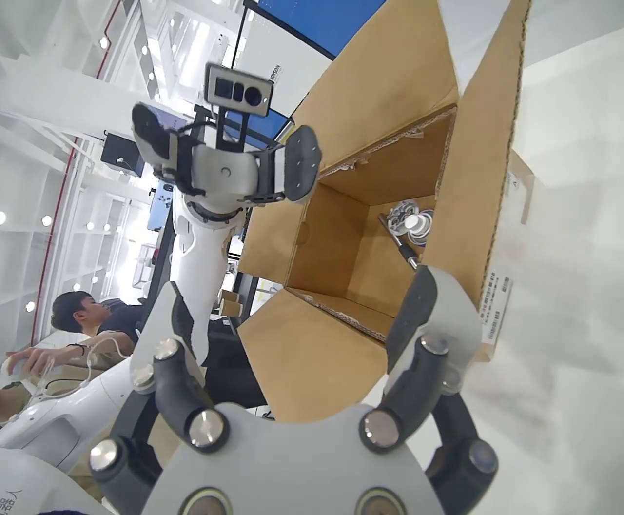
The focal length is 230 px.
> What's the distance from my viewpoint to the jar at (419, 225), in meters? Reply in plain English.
Close to 0.266 m.
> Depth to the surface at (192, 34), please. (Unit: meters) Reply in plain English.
4.112 m, roughly.
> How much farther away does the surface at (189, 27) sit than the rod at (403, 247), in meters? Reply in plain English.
Depth difference is 3.658 m.
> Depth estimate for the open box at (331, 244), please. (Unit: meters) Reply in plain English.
Its depth is about 0.497 m.
